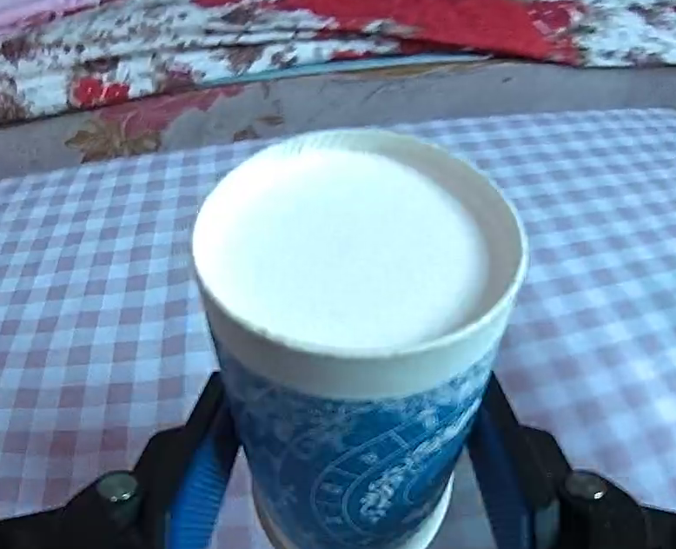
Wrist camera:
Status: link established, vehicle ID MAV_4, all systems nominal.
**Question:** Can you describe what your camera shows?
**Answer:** A blue-and-white cup with a plain white top stands between two black and blue gripper fingers over a checkered cloth, with floral fabrics in the background.

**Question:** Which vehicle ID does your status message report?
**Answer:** MAV_4

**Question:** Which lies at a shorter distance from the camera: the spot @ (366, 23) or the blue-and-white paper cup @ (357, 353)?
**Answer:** the blue-and-white paper cup

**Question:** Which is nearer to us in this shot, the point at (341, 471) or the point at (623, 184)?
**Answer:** the point at (341, 471)

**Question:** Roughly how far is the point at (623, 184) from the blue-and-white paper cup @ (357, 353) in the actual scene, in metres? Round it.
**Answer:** roughly 0.39 m

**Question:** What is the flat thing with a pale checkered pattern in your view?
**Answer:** It is a checkered cloth covering the surface.

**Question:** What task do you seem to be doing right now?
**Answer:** Gripping a paper cup

